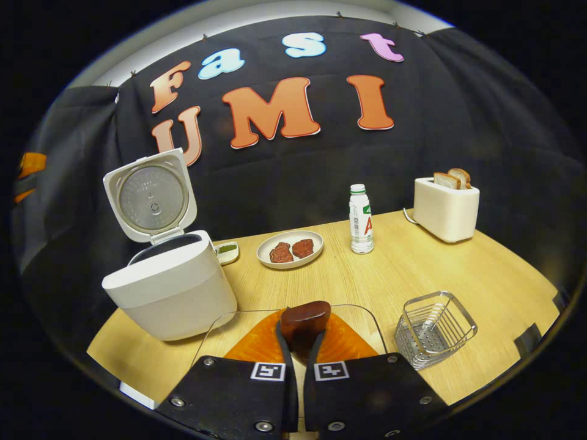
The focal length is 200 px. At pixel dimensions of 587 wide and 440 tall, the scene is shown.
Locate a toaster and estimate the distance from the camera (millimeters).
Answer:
(446, 208), 376 millimeters

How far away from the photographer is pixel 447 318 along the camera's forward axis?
19.4 cm

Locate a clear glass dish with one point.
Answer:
[235, 324]

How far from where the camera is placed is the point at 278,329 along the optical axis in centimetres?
9.9

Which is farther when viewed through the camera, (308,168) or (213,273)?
(308,168)

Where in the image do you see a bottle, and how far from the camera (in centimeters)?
[361,220], 44.7 centimeters

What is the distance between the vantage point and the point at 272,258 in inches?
21.18

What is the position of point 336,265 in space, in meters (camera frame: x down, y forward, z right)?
(0.126, 0.457, 0.105)

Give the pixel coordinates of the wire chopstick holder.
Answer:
(434, 330)

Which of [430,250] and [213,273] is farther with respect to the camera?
[430,250]

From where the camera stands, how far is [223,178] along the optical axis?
0.77 m

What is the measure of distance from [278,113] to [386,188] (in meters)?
0.56

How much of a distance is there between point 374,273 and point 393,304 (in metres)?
0.11

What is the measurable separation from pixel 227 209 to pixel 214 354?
26.85 inches

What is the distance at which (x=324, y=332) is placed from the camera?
9.5 cm

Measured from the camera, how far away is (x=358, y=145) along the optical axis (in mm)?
684

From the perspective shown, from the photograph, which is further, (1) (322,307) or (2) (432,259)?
(2) (432,259)

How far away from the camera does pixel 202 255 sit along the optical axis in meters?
0.26

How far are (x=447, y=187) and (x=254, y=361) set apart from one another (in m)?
0.53

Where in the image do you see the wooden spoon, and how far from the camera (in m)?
(304,321), 0.092 m

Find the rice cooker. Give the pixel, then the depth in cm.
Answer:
[168,287], 23.2 cm

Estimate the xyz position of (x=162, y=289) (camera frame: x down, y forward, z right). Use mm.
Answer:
(116, 228, -197)

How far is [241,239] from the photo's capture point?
2.489ft
